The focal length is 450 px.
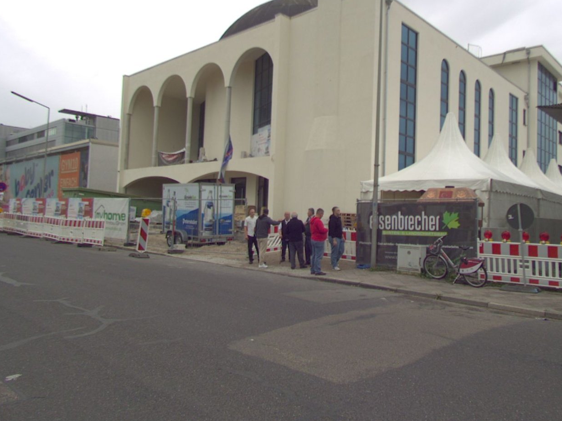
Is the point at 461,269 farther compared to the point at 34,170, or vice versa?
the point at 34,170

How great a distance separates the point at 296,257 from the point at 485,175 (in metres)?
7.07

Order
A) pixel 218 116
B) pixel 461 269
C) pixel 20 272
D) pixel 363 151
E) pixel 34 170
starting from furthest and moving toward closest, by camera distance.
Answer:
pixel 34 170, pixel 218 116, pixel 363 151, pixel 461 269, pixel 20 272

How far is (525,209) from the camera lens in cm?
1654

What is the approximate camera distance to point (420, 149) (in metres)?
23.2

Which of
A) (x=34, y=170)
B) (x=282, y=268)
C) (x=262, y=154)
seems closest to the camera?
(x=282, y=268)

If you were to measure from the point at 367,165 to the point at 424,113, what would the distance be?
19.1 ft

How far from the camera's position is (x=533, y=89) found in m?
35.5

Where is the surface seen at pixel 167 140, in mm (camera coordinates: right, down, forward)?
(-9516, -5740, 38598)

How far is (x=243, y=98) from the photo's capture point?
28786 millimetres

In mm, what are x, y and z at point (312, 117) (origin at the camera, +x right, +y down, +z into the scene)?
(1586, -4562, 22630)

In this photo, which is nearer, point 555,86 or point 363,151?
point 363,151

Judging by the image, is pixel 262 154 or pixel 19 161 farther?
pixel 19 161

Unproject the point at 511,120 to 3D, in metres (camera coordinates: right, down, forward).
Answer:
(17.47, -6.61, 33.36)

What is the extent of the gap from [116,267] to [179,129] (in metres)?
29.4

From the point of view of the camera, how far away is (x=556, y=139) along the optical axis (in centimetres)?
3970

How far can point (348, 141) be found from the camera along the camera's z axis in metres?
21.0

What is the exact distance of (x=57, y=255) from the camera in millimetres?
14676

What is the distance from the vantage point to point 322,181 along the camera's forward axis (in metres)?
21.1

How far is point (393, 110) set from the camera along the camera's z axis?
21.3 metres

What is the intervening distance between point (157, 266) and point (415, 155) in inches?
601

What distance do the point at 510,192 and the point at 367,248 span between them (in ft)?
19.8

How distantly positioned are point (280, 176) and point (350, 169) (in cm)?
437
